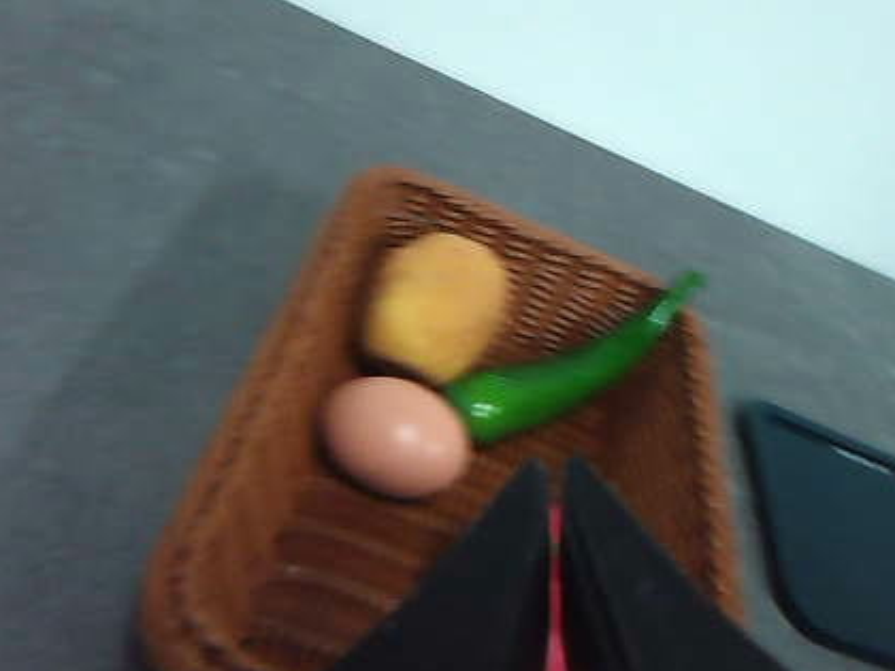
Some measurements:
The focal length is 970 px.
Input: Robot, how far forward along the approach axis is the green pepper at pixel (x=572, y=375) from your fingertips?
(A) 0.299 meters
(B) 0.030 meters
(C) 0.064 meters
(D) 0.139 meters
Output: A
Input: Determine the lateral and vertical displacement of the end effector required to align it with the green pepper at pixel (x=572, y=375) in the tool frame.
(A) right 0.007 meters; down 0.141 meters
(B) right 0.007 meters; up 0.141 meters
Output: A
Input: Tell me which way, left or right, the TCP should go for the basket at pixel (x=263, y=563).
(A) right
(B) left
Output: B
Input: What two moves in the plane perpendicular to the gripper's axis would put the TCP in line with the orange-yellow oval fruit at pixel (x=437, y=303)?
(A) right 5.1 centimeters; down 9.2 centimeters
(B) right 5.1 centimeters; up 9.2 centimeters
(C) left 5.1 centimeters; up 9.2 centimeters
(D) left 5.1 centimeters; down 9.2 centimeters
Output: D
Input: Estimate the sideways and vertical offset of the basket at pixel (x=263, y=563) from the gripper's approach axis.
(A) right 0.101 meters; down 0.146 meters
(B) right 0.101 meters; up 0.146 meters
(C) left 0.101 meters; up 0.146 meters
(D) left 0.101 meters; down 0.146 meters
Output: D
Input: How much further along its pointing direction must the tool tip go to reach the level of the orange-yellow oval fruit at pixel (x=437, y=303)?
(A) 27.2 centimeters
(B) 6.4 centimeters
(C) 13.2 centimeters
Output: A
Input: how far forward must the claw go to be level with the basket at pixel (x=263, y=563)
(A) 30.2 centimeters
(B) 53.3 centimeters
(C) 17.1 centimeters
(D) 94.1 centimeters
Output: C
